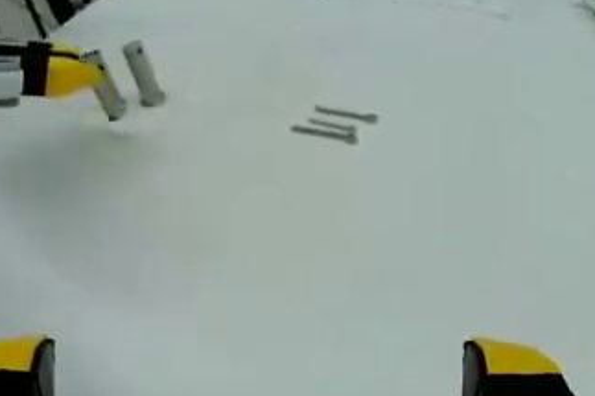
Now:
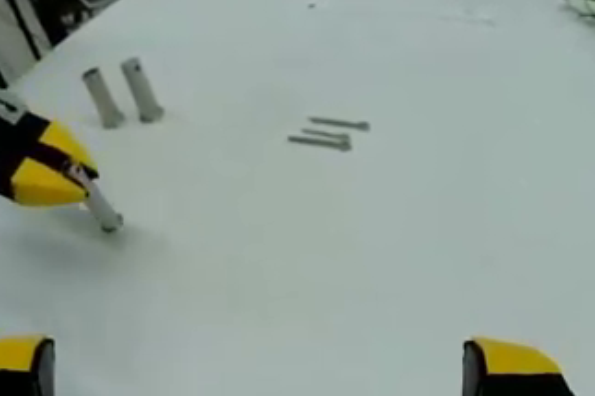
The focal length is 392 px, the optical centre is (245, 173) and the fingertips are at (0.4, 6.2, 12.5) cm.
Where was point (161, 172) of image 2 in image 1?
[163, 158]
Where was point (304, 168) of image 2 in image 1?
[311, 159]
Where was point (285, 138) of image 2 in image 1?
[290, 128]
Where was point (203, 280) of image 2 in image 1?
[204, 272]
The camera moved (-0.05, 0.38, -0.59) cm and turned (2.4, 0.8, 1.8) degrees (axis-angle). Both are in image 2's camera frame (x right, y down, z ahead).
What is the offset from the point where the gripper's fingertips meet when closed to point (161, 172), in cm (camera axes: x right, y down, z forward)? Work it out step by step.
Same point in image 1: (163, 158)
Lens distortion: small
Without the rotation = (163, 158) rotated by (-2.4, -0.8, -1.8) degrees = (157, 177)
Shift in y = 177 - 172 = 5 px, too small to triangulate
Estimated depth: about 32.3 cm
Right of the camera: about -7.1 cm
Down from the camera: about -0.1 cm
Offset = (right, down, depth) - fingertips = (-7.1, -0.1, 32.3) - (0.4, 6.2, 12.5) = (-7.5, -6.3, 19.8) cm
Between the fingers? no
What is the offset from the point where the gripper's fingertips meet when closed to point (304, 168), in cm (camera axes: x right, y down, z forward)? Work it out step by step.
Same point in image 1: (311, 159)
Lens distortion: small
Without the rotation = (311, 159) rotated by (-2.4, -0.8, -1.8) degrees = (305, 173)
Shift in y = 173 - 168 = 5 px, too small to triangulate
Estimated depth: about 29.0 cm
Right of the camera = (x - centre x) * depth / focal length = (304 - 245) * 29.0 / 392 = 4.4 cm
Down from the camera = (y - centre y) * depth / focal length = (168 - 173) * 29.0 / 392 = -0.4 cm
Offset = (right, down, depth) - fingertips = (4.4, -0.4, 29.0) - (0.4, 6.2, 12.5) = (4.0, -6.6, 16.5) cm
Between the fingers? no
